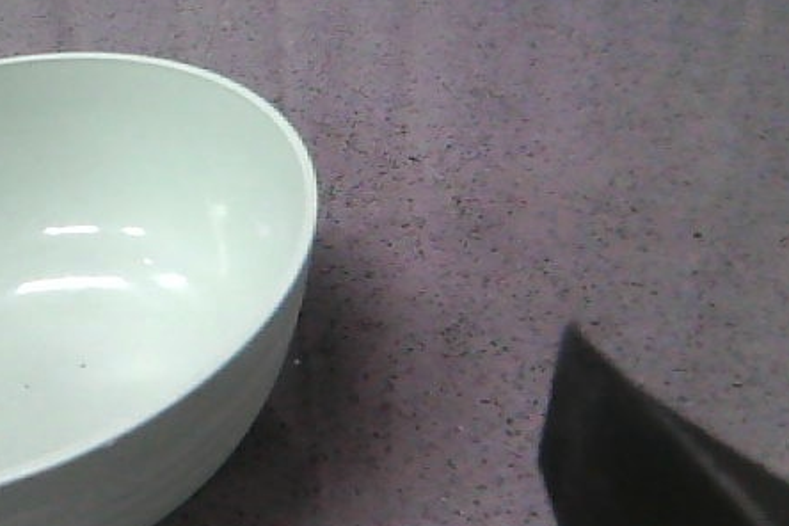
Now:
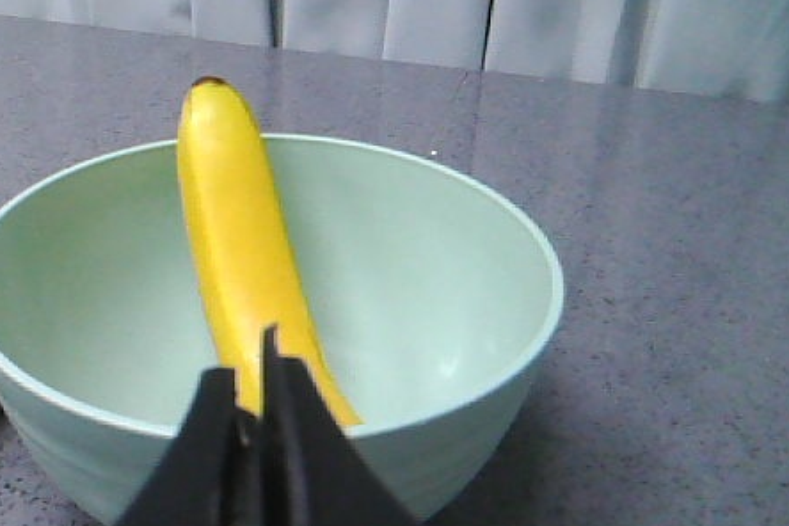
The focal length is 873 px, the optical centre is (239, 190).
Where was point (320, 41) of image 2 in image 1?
out of view
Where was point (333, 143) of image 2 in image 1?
[87, 61]
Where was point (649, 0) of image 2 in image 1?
out of view
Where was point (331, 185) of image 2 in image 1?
[97, 108]
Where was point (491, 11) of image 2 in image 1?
out of view
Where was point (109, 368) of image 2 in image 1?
out of view
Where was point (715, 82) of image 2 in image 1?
out of view
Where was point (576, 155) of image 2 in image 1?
out of view
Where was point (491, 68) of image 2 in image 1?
out of view
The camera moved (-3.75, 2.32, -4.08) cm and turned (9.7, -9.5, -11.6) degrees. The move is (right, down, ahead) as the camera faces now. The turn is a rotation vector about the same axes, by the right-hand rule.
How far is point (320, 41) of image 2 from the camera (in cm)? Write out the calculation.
Same point in image 1: out of view, so can't triangulate
Depth by eye ~ 83.4 cm
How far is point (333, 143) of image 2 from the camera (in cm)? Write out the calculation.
Same point in image 1: (87, 61)
Lens distortion: small
Without the rotation = (87, 61) rotated by (-9.7, 9.5, 11.6) degrees = (247, 197)
Parallax in x = 247 - 333 = -86 px
Pixels from centre = 247 - 239 = 8 px
Depth = (focal length * move right - pixels from centre * move ahead) / parallax = (873 * (-3.75) - 8 * (-4.08)) / (-86) = (-3273.75 - (-32.64)) / (-86) = -3241.11 / (-86) = 37.7 cm
